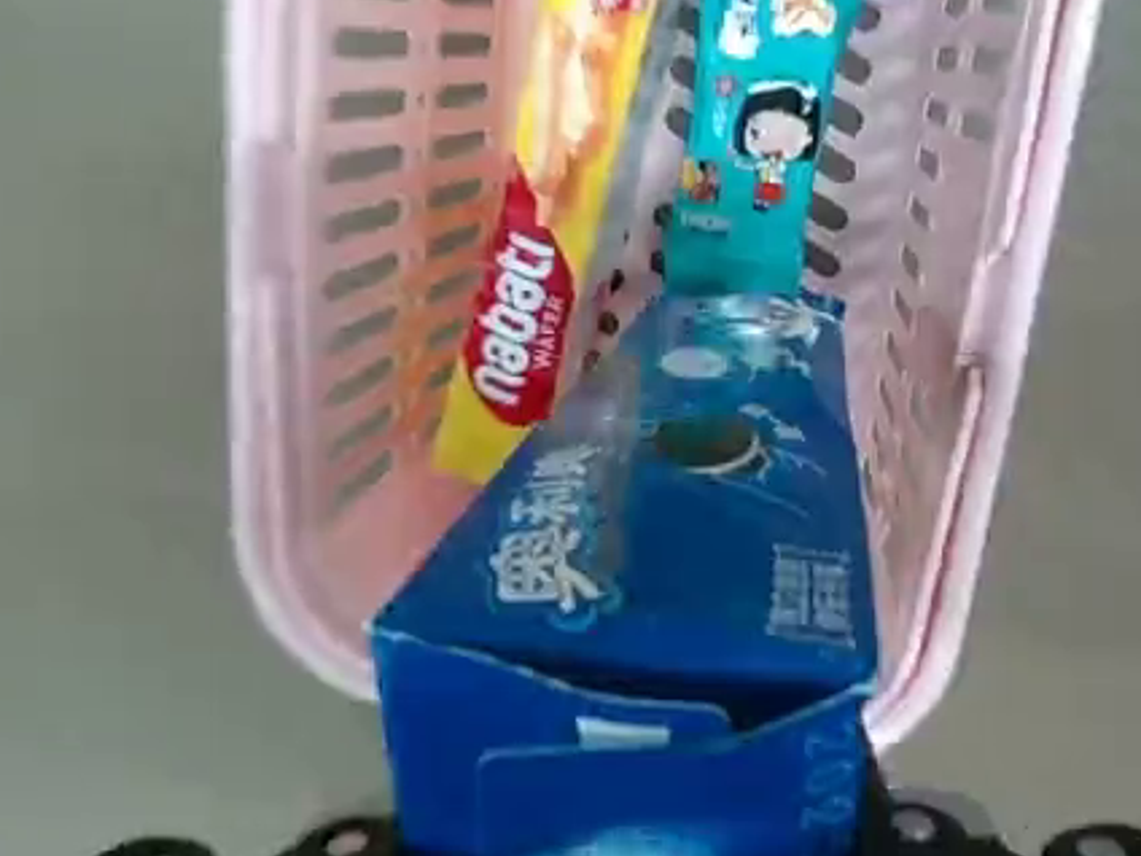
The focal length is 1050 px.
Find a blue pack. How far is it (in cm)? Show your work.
Pixel: (628, 658)
Endpoints: (375, 647), (875, 647)
Size in the image = 875 - 375 = 500 px
Physical size ~ 5.0 cm
Depth = focal length * physical size / size in the image = 1050 * 5.0 / 500 = 10.5 cm
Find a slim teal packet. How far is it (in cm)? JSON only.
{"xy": [784, 4], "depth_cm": 34.4}
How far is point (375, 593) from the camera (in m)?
0.317
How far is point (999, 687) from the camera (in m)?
0.447
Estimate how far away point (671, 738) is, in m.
0.100
